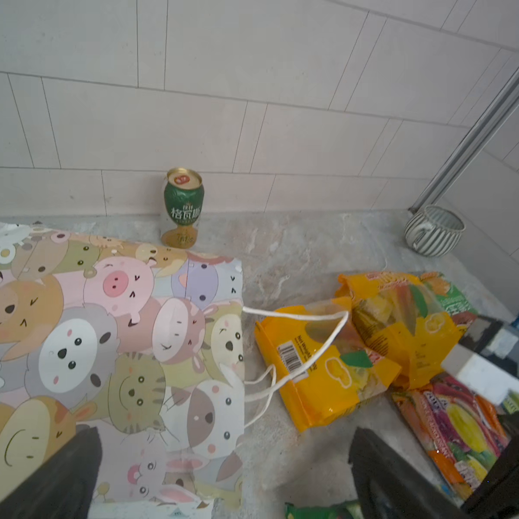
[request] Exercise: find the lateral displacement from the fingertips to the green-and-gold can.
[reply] 5.7 cm left
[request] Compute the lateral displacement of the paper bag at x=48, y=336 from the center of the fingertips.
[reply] 13.3 cm left
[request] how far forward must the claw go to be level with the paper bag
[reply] 11.9 cm
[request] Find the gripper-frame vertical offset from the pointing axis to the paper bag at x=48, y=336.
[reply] 5.1 cm down
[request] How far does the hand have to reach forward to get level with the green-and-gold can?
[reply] 36.9 cm
